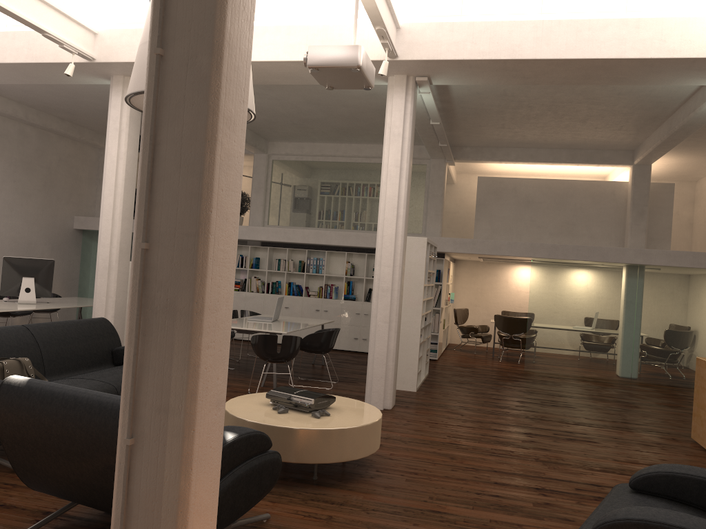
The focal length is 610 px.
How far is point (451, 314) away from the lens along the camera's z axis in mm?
18714

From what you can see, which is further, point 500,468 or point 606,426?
point 606,426

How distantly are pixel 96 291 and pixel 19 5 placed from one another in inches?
175

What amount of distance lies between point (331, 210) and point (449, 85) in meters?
6.26

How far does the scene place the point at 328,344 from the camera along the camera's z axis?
1043 centimetres

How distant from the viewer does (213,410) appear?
10.3ft

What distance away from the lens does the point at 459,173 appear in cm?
1918

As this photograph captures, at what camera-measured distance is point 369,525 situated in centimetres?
488

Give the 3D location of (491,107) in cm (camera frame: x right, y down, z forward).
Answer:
(264, -299, 1167)

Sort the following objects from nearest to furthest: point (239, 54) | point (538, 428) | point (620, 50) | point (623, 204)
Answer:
point (239, 54) → point (620, 50) → point (538, 428) → point (623, 204)

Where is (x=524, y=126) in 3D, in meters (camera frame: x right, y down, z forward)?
(3.61, -2.91, 12.87)

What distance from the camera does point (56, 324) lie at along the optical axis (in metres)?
7.55

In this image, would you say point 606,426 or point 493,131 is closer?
point 606,426

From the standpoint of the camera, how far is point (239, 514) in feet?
14.1

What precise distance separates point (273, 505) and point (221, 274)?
2.84m

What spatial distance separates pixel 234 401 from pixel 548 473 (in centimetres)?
343

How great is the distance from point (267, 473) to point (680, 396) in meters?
10.5

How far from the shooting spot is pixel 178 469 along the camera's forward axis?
291cm

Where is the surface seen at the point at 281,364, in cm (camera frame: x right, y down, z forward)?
(-147, 206, 1255)

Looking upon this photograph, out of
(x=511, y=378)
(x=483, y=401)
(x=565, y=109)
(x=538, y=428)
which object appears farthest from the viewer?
(x=511, y=378)

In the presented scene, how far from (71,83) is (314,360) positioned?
23.1 feet

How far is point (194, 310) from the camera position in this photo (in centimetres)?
293

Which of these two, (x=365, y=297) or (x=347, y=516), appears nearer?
(x=347, y=516)
